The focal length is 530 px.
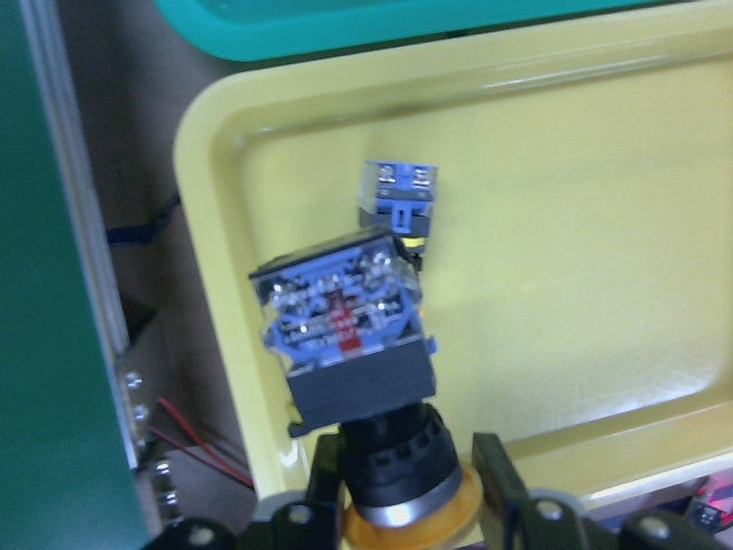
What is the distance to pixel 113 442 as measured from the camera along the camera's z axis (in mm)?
203

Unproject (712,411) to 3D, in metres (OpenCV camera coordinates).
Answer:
(0.213, 0.088, 0.330)

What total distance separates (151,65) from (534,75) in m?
0.180

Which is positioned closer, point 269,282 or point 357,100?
point 269,282

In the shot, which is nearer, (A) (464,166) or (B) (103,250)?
(B) (103,250)

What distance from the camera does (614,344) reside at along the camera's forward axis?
0.312 metres

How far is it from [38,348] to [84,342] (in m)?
0.016

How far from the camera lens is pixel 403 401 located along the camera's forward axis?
0.122 metres

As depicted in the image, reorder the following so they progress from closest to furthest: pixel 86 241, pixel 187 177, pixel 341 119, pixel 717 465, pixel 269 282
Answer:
pixel 269 282
pixel 86 241
pixel 187 177
pixel 341 119
pixel 717 465

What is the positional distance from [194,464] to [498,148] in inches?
9.19

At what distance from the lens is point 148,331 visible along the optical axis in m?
0.241

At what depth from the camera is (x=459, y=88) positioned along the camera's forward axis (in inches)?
9.97

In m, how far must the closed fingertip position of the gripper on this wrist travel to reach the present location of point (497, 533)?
0.053

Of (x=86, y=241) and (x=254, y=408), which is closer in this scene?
(x=86, y=241)

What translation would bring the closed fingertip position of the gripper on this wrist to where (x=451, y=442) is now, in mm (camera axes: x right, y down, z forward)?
(9, -17, -26)

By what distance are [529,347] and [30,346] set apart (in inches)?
9.50

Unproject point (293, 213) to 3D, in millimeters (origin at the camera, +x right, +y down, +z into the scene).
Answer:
(-40, -29, 264)

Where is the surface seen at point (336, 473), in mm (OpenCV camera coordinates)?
(-9, 50, 130)

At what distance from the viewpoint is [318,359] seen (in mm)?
121

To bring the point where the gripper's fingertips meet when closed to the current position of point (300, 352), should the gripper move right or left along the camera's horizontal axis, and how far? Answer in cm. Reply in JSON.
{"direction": "left", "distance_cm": 2.7}

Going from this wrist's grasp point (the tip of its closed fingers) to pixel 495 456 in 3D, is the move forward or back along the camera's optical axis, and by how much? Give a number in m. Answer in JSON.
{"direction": "back", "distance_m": 0.026}

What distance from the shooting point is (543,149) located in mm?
276

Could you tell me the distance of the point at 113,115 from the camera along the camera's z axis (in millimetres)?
241

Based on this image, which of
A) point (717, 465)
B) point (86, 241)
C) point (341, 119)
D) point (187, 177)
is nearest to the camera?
point (86, 241)

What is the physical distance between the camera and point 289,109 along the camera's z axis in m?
0.232

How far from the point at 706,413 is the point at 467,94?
248mm

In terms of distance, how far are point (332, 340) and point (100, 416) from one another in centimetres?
12.9
